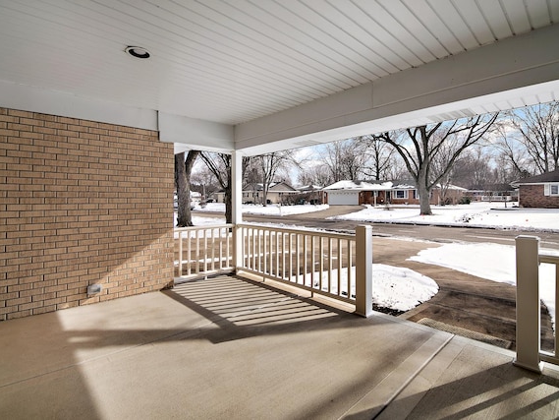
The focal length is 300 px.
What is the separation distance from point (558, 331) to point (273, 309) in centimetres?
259

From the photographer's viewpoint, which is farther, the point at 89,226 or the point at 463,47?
the point at 89,226

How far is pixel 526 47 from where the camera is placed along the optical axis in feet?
7.94

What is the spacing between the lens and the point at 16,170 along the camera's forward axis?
11.2 feet

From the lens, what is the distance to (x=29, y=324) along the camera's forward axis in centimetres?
325

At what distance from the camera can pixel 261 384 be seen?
2183 mm

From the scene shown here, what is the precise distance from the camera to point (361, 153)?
35.4m

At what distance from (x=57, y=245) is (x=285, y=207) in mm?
31089

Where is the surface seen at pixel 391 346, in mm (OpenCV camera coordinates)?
(1003, 1223, 2704)

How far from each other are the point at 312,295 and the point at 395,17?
3.23 m

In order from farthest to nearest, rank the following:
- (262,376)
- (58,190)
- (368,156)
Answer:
(368,156) → (58,190) → (262,376)

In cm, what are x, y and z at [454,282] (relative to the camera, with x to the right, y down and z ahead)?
(293, 122, 506)

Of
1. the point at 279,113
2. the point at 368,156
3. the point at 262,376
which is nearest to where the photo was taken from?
the point at 262,376

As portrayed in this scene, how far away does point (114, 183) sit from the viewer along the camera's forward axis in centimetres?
411

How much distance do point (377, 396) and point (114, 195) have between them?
385 centimetres

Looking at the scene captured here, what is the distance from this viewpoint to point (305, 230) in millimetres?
4200

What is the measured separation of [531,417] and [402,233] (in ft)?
37.0

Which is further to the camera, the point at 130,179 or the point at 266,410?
the point at 130,179

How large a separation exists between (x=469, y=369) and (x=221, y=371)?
192 cm

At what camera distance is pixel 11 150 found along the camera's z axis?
3.40m

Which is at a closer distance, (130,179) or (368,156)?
(130,179)

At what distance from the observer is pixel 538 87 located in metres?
2.48

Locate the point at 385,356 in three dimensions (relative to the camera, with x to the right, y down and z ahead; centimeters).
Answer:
(89, 123, 254)
